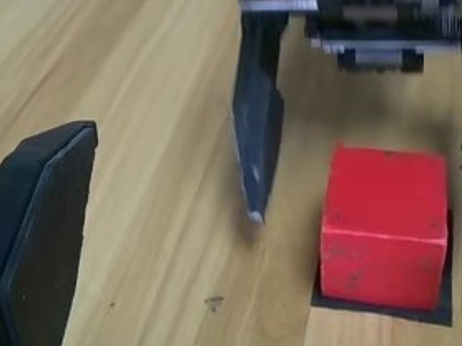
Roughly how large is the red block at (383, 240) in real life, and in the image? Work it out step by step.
Real span ≈ 5.2 cm
Opposite edges: (377, 303), (393, 152)
Span in the image = sqrt((393 - 377)^2 + (303 - 152)^2) = 152 px
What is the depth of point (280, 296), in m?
0.234
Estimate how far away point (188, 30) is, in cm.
37.7
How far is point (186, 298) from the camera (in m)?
0.237
